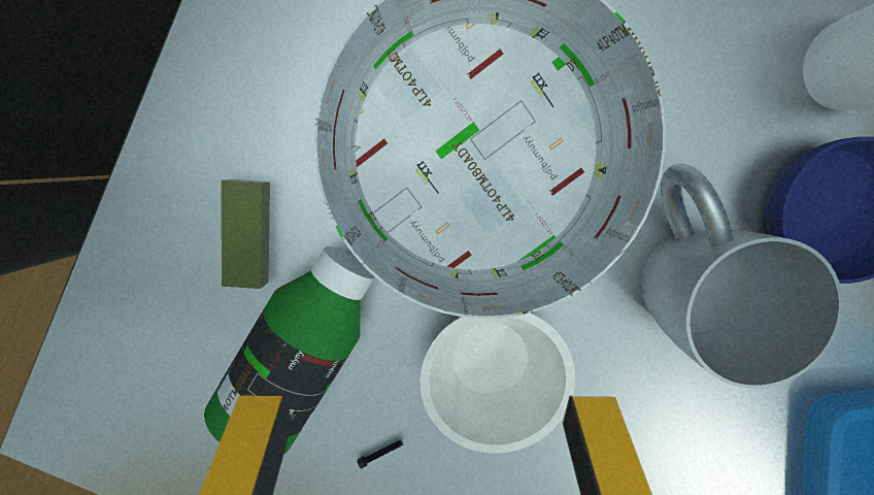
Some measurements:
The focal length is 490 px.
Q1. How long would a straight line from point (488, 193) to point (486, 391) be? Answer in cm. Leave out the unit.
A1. 11.6

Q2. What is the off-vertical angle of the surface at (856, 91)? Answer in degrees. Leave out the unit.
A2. 2

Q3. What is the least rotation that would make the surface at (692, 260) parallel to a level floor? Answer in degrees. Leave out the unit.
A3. 88

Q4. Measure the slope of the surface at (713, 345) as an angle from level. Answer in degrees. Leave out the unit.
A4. 82

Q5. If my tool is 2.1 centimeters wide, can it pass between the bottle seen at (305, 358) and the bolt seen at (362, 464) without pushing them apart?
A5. yes

